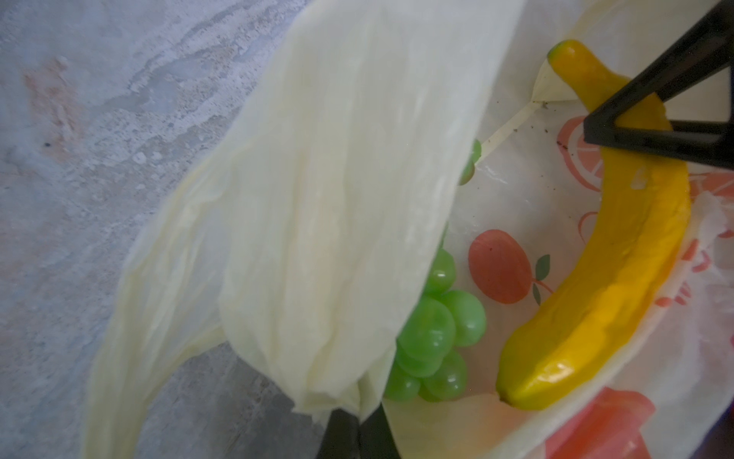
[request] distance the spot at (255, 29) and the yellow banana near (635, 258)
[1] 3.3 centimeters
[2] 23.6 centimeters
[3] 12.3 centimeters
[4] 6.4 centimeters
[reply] 2
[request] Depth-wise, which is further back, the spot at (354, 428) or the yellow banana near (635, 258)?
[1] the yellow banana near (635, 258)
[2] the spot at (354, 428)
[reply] 1
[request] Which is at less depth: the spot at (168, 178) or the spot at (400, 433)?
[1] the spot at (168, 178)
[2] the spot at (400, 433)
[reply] 2
